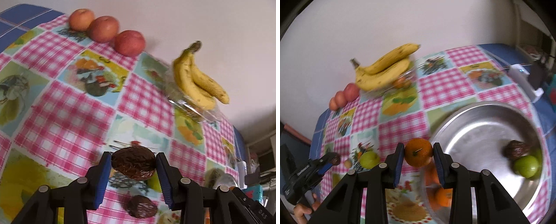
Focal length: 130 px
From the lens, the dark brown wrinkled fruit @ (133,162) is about 0.111 m away.
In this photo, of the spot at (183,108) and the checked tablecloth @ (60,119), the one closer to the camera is the checked tablecloth @ (60,119).
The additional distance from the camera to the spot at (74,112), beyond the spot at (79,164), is 0.031 m.
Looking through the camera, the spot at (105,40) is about 0.295 m away.
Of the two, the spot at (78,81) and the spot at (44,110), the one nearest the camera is the spot at (44,110).
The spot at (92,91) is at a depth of 0.221 m.
